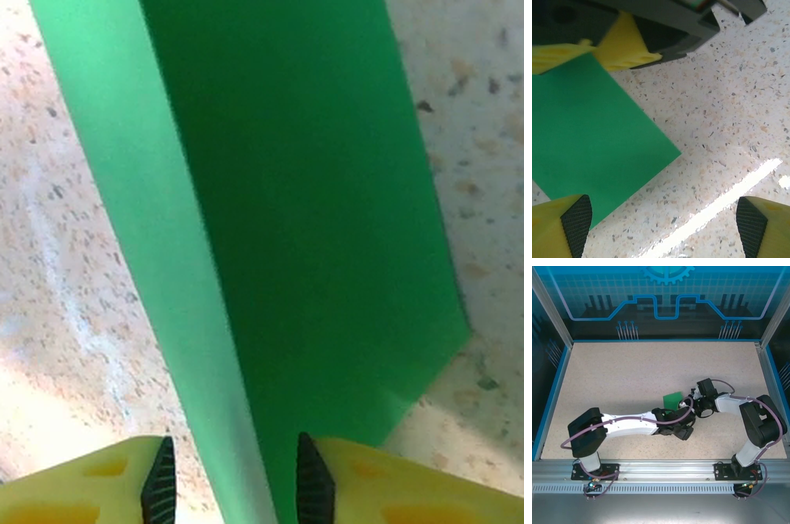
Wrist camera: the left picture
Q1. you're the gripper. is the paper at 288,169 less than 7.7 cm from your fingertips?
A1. yes

